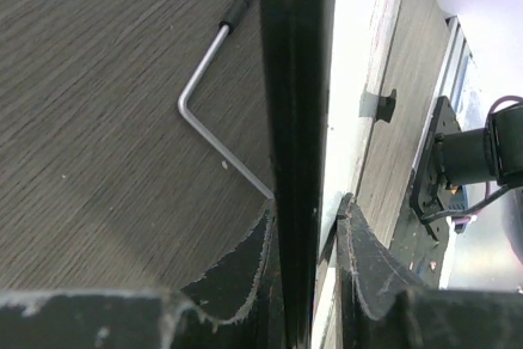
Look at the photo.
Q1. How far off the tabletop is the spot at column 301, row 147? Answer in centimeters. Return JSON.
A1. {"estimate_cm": 16.0}

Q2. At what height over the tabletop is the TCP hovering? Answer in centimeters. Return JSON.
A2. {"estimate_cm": 11.2}

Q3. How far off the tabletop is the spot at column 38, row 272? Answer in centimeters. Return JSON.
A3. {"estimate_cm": 0.0}

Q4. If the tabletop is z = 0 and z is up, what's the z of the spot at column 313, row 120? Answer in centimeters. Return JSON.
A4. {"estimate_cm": 16.3}

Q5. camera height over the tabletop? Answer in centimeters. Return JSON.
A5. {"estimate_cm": 20.1}

